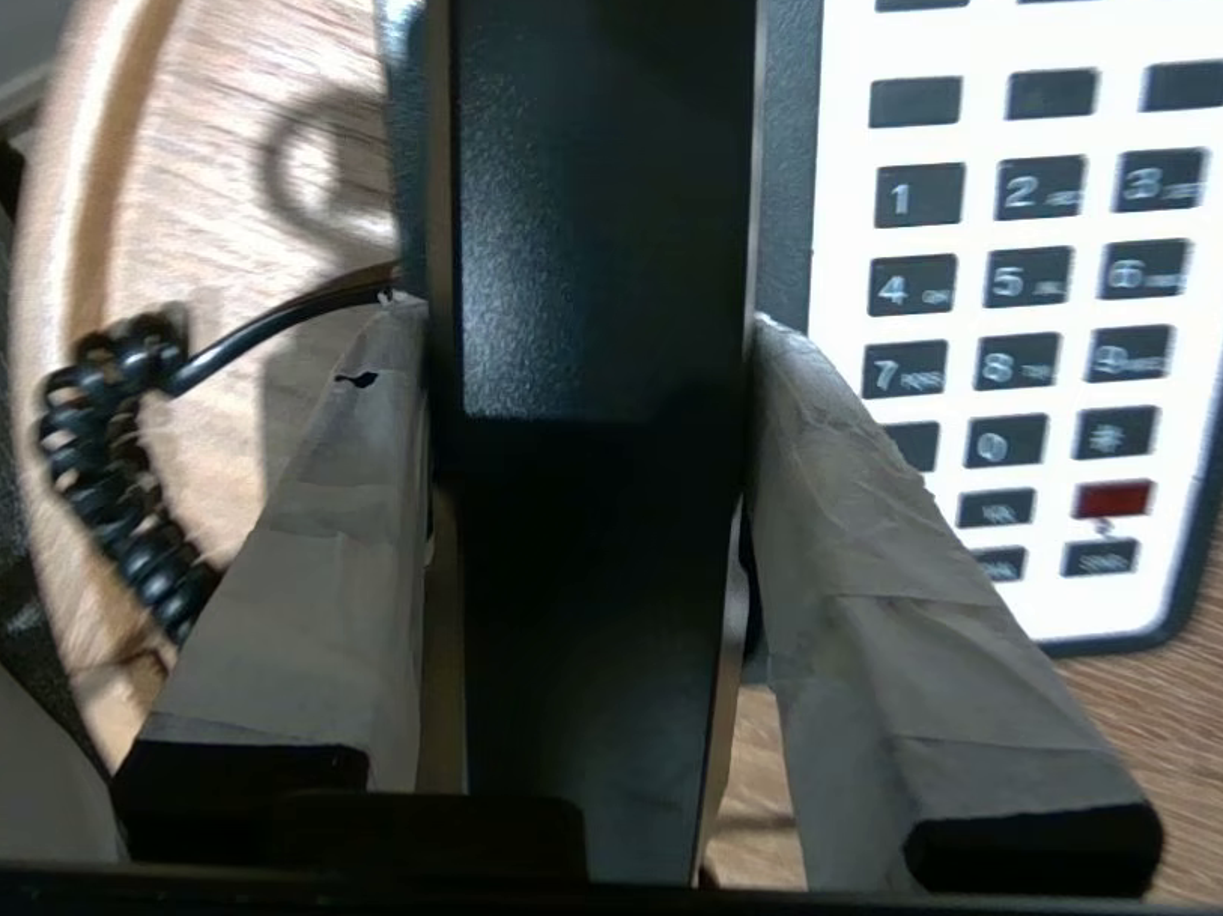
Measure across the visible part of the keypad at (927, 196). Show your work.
Actual size ≈ 1.4 cm
Edges: (876, 196), (962, 196)
Apparent size = 962 − 876 = 86 px
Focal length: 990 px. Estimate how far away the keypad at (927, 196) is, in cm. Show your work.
Distance from the camera = focal length × actual size / apparent size = 990 × 1.4 / 86 = 16.1 cm
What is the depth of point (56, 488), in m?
0.208
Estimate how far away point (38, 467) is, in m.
0.208
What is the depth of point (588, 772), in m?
0.132
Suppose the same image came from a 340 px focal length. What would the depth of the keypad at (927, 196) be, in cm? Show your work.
Distance from the camera = focal length × actual size / apparent size = 340 × 1.4 / 86 = 5.5 cm
